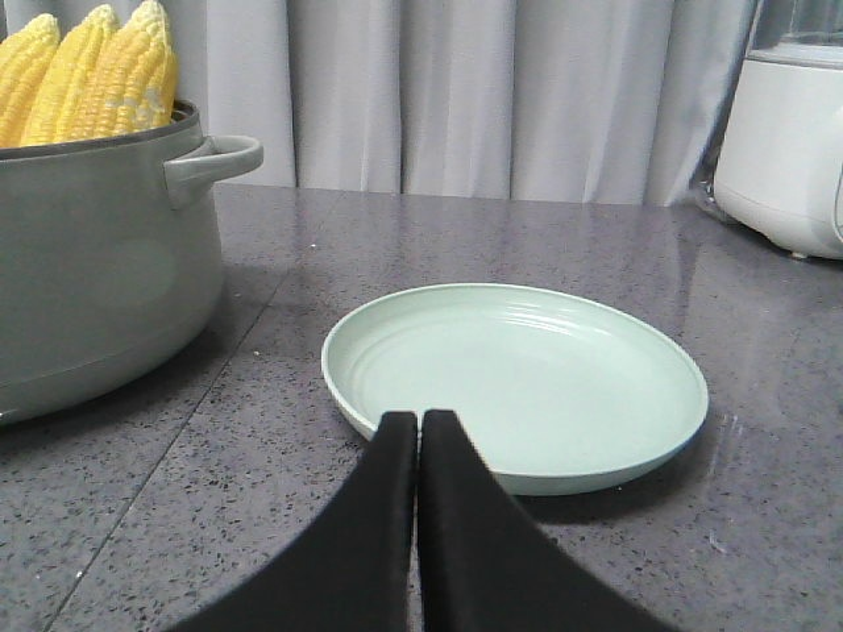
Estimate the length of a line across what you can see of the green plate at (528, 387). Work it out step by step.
Actual size ~ 19.5 cm
Edges: (343, 317), (684, 447)
Apparent size = sqrt((684 - 343)**2 + (447 - 317)**2) = 365 px
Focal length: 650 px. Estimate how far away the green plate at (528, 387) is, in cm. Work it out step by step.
Depth = focal length * actual size / apparent size = 650 * 19.5 / 365 = 34.7 cm
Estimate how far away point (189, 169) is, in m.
0.323
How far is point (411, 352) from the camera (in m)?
0.388
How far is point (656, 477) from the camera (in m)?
0.304
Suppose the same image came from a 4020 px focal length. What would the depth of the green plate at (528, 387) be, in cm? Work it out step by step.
Depth = focal length * actual size / apparent size = 4020 * 19.5 / 365 = 214.8 cm
